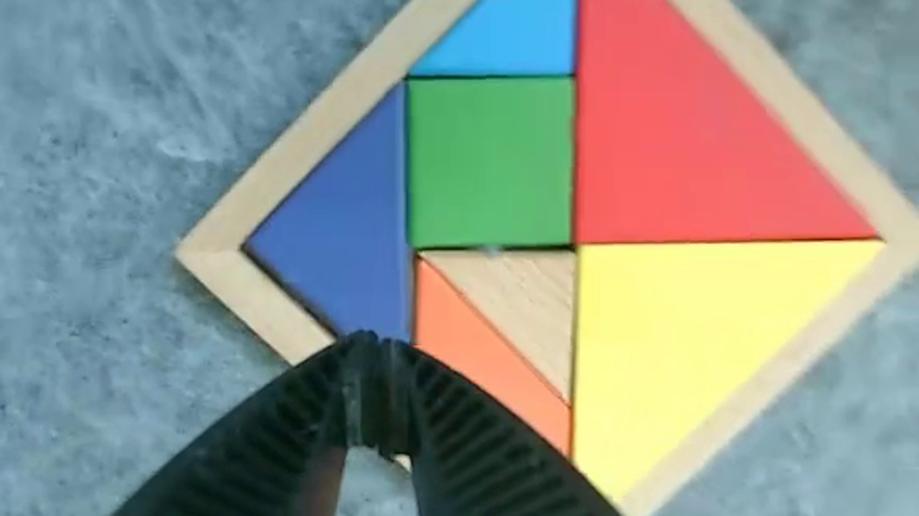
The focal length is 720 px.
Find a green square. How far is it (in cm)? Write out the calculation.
Location: (491, 161)
Endpoints: (490, 77), (490, 246)
Apparent size = 246 − 77 = 169 px
True size ≈ 3.6 cm
Depth = focal length × true size ÷ apparent size = 720 × 3.6 ÷ 169 = 15.3 cm
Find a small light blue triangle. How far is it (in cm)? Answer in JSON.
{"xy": [523, 10], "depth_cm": 14.8}
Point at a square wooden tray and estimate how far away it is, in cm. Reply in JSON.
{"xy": [378, 75], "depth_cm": 15.0}
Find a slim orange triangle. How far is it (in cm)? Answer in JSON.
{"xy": [481, 354], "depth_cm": 15.7}
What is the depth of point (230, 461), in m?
0.091
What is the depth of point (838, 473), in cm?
17.4
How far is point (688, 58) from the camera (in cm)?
15.1
